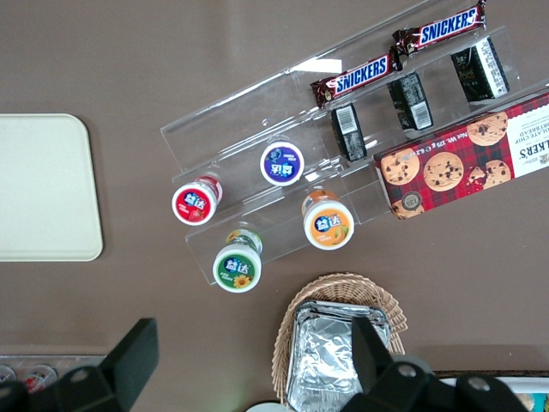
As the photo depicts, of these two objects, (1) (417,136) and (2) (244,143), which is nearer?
(1) (417,136)

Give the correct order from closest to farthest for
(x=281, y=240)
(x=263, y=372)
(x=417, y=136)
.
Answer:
1. (x=417, y=136)
2. (x=281, y=240)
3. (x=263, y=372)

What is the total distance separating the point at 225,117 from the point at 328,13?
8.91 inches

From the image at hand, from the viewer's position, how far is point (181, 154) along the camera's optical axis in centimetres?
56.7

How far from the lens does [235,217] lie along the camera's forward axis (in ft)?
1.647

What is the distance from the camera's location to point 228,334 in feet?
2.108

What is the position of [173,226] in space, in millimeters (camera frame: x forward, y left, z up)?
(597, 186, -40)

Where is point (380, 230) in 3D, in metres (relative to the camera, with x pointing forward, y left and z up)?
(0.598, -0.177, -0.047)

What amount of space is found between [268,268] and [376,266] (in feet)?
0.633

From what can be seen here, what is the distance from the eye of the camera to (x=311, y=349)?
0.555 m

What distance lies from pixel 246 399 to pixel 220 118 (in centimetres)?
53.4

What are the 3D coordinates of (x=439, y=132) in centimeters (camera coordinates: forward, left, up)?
(40.3, -18.8, 8.3)

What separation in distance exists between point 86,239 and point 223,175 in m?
0.273

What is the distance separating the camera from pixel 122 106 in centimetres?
56.0

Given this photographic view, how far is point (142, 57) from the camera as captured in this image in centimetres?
54.5

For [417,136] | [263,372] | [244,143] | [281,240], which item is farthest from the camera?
[263,372]

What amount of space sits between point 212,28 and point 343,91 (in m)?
0.239

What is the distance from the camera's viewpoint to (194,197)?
41.2cm

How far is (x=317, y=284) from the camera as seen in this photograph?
58.5 centimetres

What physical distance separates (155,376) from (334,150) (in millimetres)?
543

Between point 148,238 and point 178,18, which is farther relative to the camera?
point 148,238

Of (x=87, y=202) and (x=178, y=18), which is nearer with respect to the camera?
(x=178, y=18)

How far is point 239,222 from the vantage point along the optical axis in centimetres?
50.2
